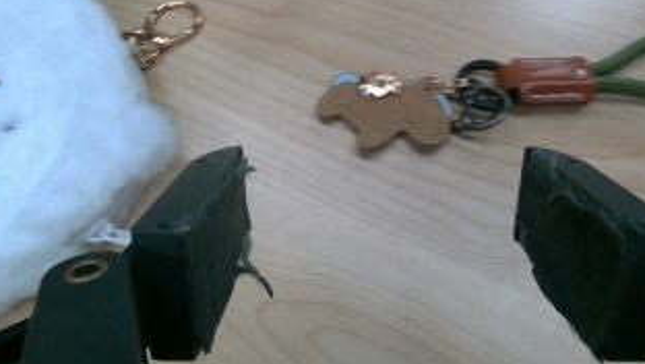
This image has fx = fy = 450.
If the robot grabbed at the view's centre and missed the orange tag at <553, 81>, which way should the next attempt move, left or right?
right
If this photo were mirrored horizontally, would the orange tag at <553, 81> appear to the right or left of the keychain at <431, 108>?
left
